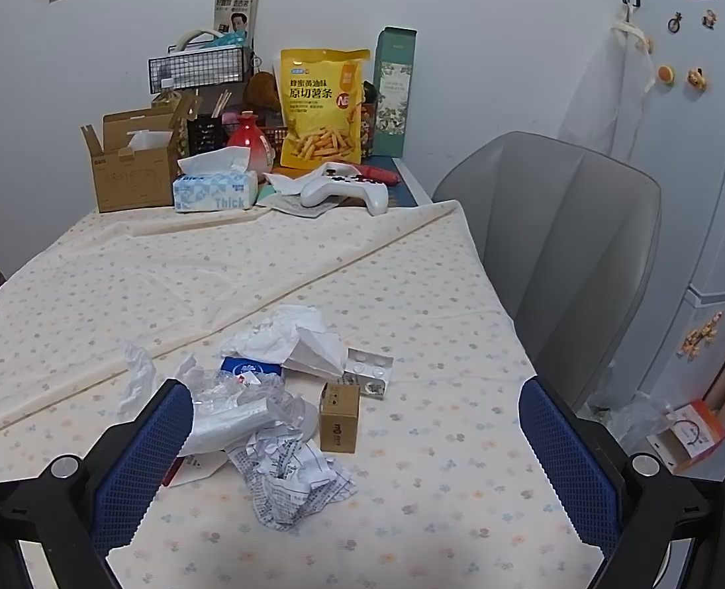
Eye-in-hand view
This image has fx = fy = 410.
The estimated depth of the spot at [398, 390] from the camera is 0.356 m.
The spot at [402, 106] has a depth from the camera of 0.991 m.
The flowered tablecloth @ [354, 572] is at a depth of 0.214 m.
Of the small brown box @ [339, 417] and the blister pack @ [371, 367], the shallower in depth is the small brown box.
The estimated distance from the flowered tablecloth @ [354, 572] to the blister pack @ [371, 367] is 0.187 m.
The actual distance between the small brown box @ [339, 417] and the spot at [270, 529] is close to 0.093 m.
